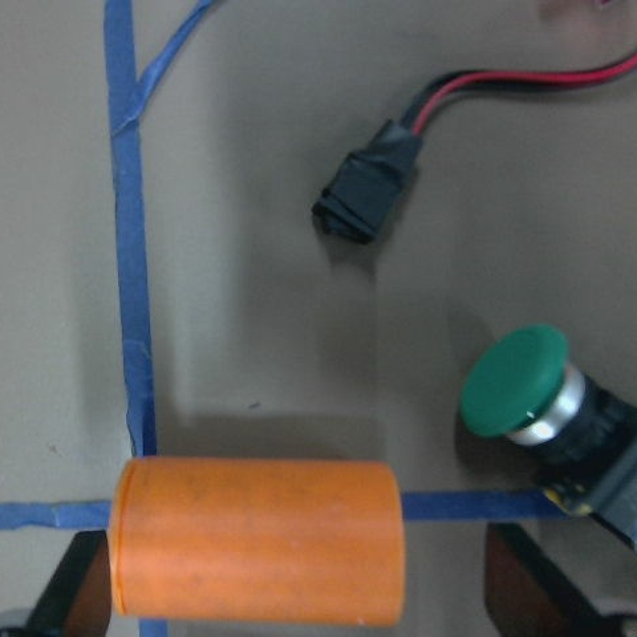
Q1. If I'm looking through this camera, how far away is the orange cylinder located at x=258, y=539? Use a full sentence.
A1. The photo places the orange cylinder located at x=258, y=539 at a depth of 15.9 cm.

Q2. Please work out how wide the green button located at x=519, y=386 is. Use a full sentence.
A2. The estimated width of the green button located at x=519, y=386 is 3.8 cm.

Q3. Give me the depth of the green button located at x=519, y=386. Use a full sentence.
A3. The green button located at x=519, y=386 appears at a camera distance of 17.3 cm.

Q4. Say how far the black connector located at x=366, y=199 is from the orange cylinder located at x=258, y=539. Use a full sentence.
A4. Going straight from the black connector located at x=366, y=199 to the orange cylinder located at x=258, y=539 covers 10.3 cm.

